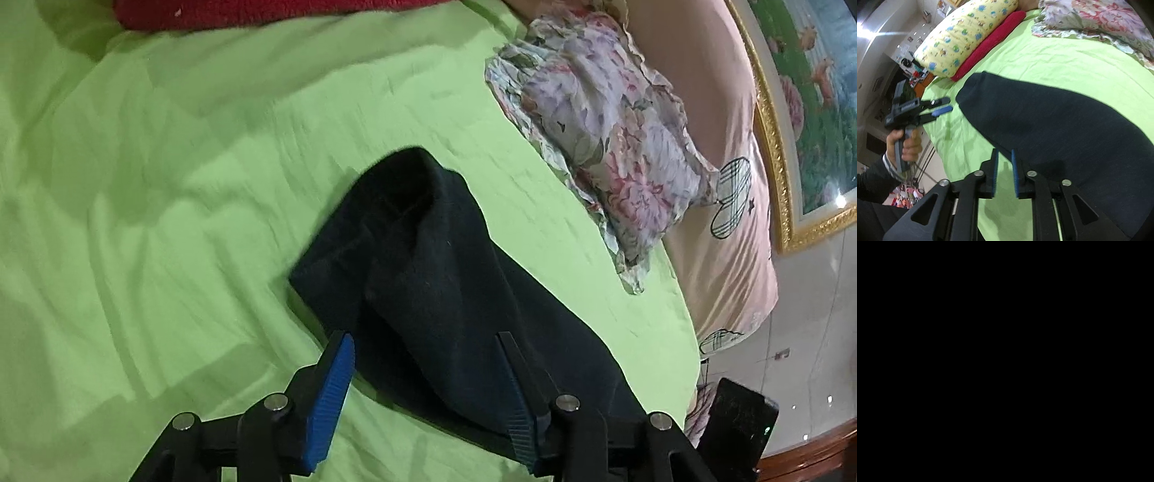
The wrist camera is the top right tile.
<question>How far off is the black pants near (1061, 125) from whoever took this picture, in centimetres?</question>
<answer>It's 15.3 centimeters away.</answer>
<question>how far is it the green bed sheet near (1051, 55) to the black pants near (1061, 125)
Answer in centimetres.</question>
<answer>It comes to 18.3 centimeters.</answer>
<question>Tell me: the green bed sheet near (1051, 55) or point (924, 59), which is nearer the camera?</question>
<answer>It looks like the green bed sheet near (1051, 55) is nearer.</answer>
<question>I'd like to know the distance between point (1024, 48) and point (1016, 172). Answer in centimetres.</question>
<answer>Roughly 34.1 centimeters.</answer>
